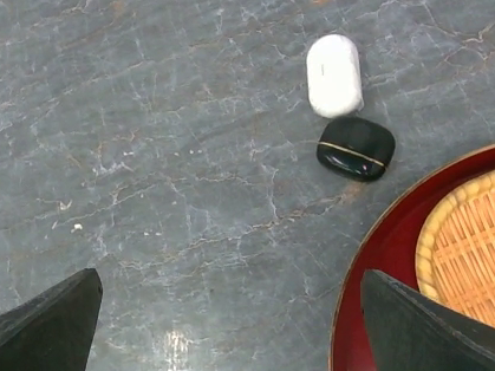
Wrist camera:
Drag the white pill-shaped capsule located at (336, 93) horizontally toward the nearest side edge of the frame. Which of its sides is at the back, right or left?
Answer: left
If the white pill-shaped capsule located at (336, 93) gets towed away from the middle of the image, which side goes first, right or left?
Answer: right
